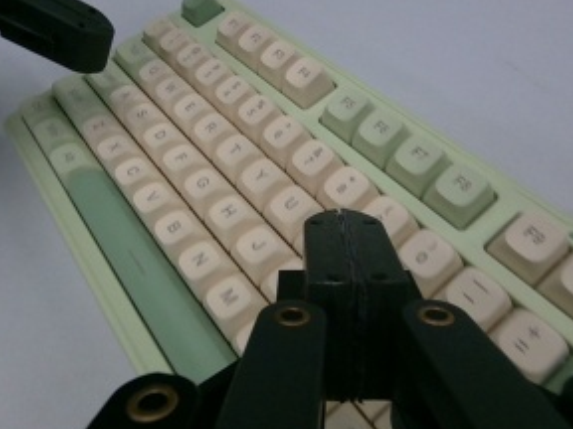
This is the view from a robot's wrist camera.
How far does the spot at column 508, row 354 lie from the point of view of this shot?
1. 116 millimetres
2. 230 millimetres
1. 116 millimetres
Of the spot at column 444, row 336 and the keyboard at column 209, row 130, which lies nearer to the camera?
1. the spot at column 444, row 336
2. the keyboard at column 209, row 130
1. the spot at column 444, row 336
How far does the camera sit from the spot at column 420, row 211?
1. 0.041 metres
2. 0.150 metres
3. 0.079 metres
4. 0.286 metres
2. 0.150 metres
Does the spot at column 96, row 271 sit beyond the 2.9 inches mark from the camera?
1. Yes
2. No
1. Yes
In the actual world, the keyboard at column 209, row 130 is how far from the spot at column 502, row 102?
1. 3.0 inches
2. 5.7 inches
2. 5.7 inches
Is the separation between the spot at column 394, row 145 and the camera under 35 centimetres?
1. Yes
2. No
1. Yes
